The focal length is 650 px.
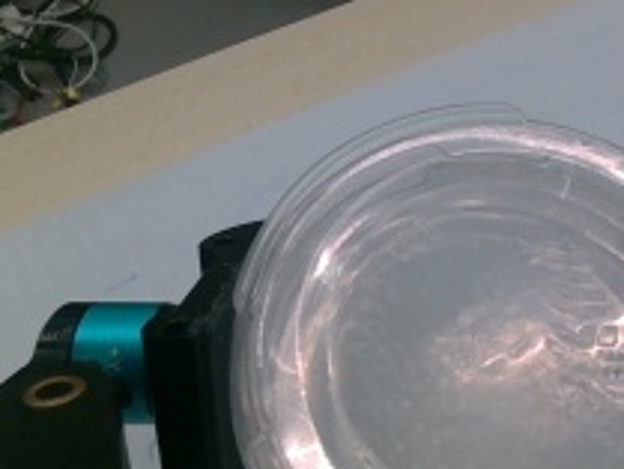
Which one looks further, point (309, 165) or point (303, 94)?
point (303, 94)

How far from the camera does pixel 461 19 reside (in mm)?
357

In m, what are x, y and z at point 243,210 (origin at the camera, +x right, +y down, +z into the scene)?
(-0.028, -0.010, 0.284)

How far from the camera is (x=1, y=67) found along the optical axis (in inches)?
47.53

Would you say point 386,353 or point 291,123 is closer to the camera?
point 386,353

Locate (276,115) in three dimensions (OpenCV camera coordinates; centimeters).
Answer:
(-1.6, -6.0, 33.3)

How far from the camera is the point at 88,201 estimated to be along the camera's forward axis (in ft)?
0.961

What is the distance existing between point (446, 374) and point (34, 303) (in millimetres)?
228

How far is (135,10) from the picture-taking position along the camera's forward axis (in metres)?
1.284

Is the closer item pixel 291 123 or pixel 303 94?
pixel 291 123

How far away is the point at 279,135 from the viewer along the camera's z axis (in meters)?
0.302

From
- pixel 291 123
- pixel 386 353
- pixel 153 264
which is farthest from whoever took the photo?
pixel 291 123

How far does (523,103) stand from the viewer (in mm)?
301

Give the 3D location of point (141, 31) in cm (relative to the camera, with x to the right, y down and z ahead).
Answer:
(-30.6, -37.3, 125.7)

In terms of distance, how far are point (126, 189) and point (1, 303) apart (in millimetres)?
67

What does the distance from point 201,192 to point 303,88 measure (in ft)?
0.288

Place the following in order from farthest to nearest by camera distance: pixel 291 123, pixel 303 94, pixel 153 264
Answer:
pixel 303 94 → pixel 291 123 → pixel 153 264

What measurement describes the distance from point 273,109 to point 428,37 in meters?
0.095

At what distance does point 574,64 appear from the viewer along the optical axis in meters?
0.310

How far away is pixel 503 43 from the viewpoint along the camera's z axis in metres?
0.320

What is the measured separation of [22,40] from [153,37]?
0.220m

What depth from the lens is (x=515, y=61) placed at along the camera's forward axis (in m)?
0.314
